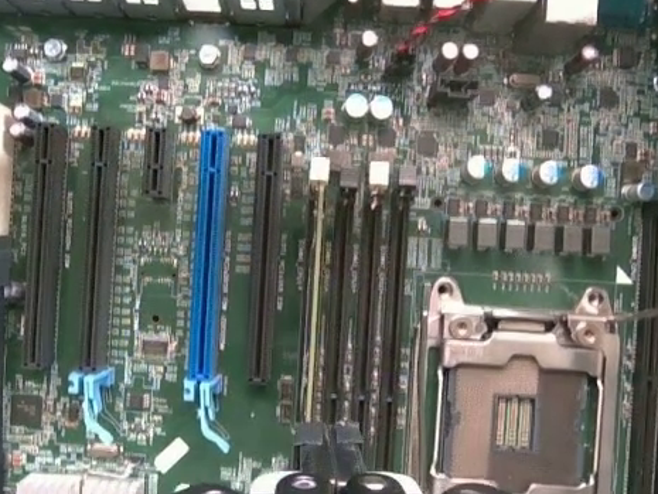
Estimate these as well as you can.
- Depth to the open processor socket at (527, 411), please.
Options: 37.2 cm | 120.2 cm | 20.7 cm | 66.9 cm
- 20.7 cm
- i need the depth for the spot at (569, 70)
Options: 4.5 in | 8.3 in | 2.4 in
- 8.3 in
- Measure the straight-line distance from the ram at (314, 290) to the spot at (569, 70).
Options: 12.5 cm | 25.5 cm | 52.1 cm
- 12.5 cm
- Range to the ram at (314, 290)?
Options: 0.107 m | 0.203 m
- 0.203 m
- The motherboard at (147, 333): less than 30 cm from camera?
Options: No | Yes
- Yes
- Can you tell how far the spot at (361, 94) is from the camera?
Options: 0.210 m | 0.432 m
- 0.210 m
